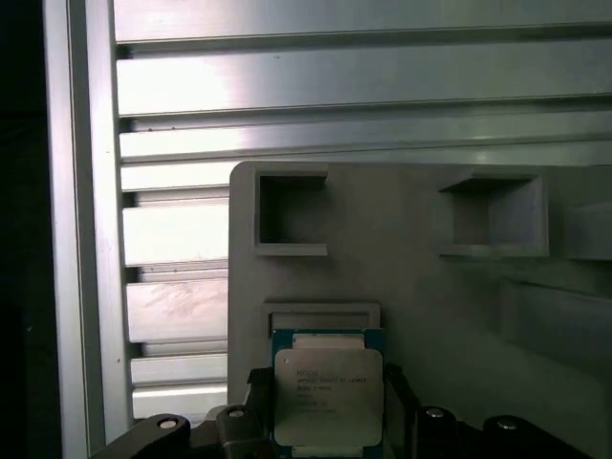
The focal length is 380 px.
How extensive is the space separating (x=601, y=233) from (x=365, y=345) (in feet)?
0.413

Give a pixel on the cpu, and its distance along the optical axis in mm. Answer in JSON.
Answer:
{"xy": [327, 396], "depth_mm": 146}

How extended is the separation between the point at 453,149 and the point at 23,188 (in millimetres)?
1197

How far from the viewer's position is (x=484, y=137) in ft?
0.673

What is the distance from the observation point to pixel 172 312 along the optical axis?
0.199 metres

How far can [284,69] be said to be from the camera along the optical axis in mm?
203

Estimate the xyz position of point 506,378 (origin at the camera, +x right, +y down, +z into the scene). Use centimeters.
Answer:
(10.5, 7.5, 19.6)

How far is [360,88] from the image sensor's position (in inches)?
8.02

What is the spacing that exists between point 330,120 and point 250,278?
9.4 centimetres

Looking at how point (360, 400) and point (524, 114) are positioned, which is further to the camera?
point (524, 114)

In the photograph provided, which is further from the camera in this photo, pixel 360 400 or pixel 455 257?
pixel 455 257

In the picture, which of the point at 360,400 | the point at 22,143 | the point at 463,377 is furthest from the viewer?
the point at 22,143

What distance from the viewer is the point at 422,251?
0.641 feet

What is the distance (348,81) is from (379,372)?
14.7cm

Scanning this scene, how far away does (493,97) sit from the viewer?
0.673 feet

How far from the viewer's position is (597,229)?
0.179 meters

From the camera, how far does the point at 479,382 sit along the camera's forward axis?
195mm

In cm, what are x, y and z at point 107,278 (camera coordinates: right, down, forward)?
(-10.4, 2.4, 19.9)
